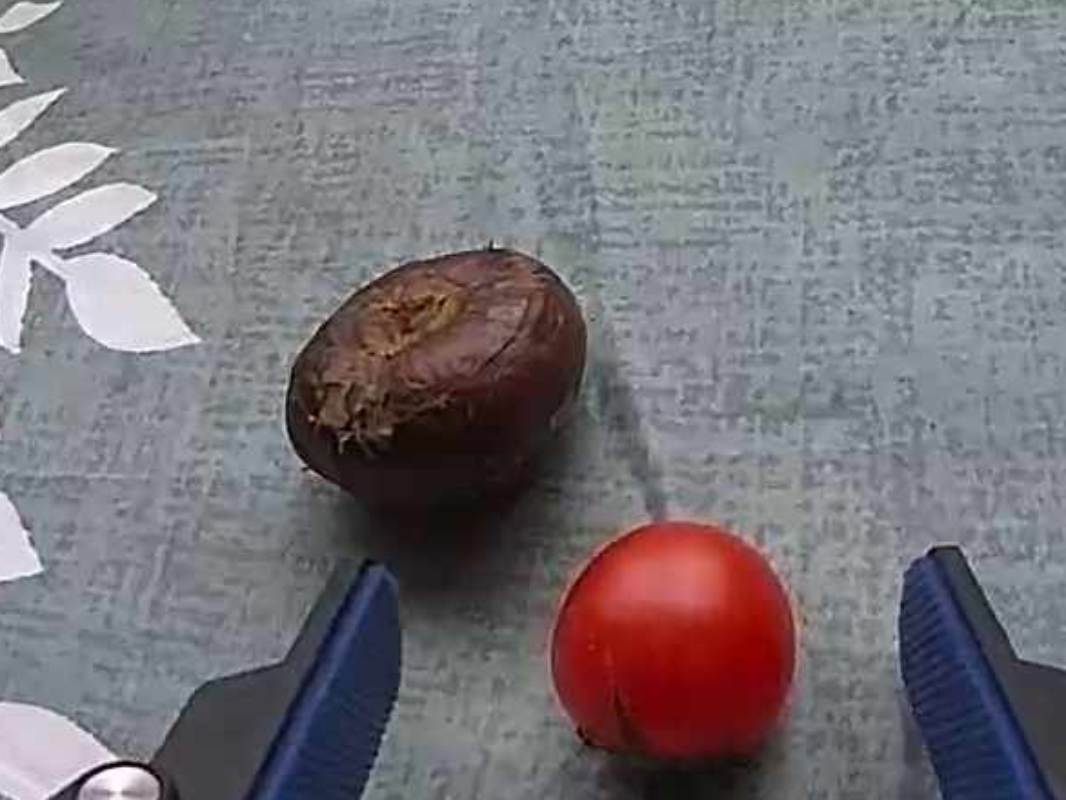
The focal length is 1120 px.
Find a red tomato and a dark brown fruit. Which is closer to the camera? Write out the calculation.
Red tomato: at (675, 626), depth ≈ 11.3 cm
Dark brown fruit: at (442, 371), depth ≈ 13.7 cm
Comparison: 11.3 < 13.7
Closer to the camera: red tomato
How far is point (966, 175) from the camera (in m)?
0.17
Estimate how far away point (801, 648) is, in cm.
13.0
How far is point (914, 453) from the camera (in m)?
0.14
